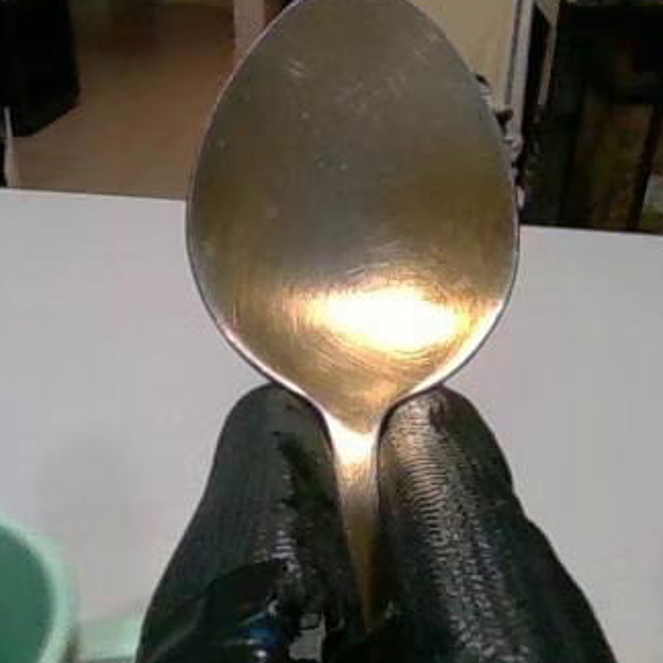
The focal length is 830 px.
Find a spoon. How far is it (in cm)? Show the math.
Pixel: (352, 234)
Opposite edges: (245, 353), (515, 212)
Apparent span = √((515 − 245)² + (353 − 212)²) = 305 px
Actual span ≈ 4.0 cm
Distance from the camera = focal length × actual span / apparent span = 830 × 4.0 / 305 = 10.9 cm
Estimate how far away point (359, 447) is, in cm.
10.0
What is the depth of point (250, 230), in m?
0.114
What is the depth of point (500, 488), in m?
0.076
